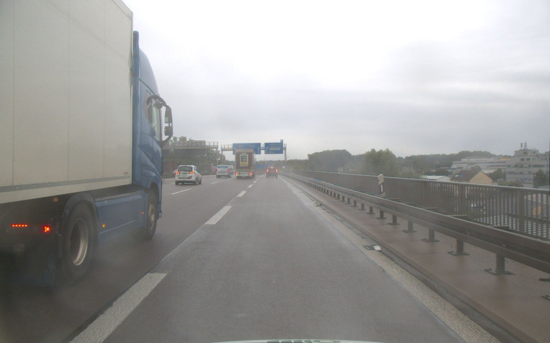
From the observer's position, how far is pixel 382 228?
36.1ft

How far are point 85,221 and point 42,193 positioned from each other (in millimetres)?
1381

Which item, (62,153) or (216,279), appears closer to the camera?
(62,153)

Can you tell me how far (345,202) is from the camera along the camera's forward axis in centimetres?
1865

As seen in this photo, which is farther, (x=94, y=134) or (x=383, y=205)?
(x=383, y=205)

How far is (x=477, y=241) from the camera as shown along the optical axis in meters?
6.17

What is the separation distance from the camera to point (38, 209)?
461 cm

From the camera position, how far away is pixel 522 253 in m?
5.15

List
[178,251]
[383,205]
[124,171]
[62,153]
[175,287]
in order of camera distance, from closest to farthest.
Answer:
[62,153] → [175,287] → [124,171] → [178,251] → [383,205]

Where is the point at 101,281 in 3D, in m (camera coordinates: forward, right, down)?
(6.24, -2.41, 1.46)

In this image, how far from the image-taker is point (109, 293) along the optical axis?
576 centimetres

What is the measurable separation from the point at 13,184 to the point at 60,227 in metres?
1.23

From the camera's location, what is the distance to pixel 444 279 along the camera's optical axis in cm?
610

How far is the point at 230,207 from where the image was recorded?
17.7 metres

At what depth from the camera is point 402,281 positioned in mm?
6325

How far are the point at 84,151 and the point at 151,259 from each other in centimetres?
254

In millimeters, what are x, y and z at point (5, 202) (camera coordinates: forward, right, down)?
(4132, -2451, 288)

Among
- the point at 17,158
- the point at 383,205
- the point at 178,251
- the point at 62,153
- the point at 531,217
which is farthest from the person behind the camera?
the point at 383,205

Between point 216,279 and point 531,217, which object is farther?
point 531,217

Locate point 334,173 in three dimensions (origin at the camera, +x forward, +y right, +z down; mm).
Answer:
(29256, 3451, 272)

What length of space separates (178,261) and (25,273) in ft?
11.1

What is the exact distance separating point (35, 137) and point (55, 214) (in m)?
1.01

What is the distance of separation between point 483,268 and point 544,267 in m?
1.94
